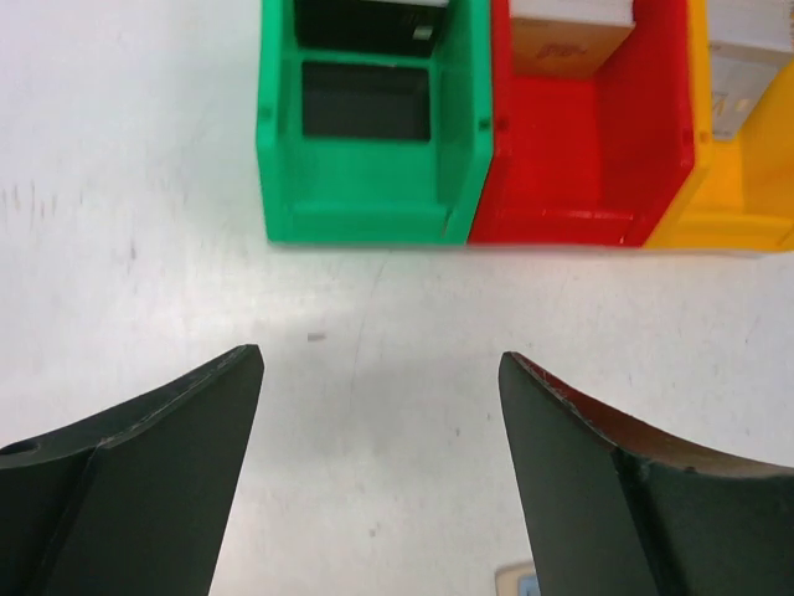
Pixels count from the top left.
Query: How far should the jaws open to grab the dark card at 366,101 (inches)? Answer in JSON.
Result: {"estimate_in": 1.9}
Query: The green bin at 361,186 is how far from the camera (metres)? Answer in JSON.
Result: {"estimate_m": 0.323}
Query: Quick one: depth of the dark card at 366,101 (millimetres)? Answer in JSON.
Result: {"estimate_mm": 324}
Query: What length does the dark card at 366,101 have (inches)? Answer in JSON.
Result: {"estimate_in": 3.3}
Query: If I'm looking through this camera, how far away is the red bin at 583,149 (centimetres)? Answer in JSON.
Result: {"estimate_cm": 34.8}
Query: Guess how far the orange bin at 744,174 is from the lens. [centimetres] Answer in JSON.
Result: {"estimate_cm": 36.8}
